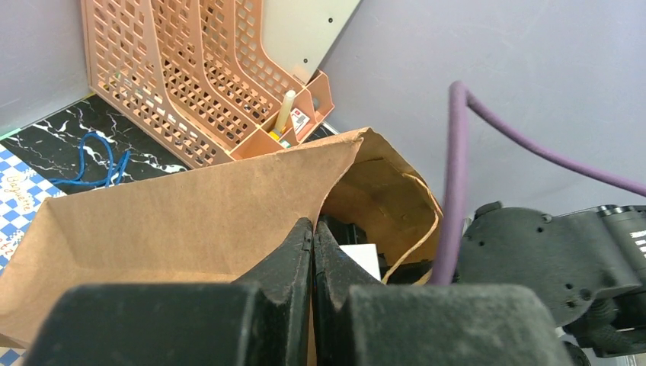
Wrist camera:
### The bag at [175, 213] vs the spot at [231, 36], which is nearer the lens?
The bag at [175, 213].

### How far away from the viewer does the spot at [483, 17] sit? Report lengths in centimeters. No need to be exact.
54 centimeters.

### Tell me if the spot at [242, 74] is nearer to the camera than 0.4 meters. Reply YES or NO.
NO.

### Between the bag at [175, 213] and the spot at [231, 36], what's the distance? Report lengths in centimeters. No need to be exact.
52 centimeters.

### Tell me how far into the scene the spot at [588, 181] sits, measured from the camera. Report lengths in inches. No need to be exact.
25 inches.

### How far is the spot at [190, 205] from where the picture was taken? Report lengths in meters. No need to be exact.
0.20 meters.

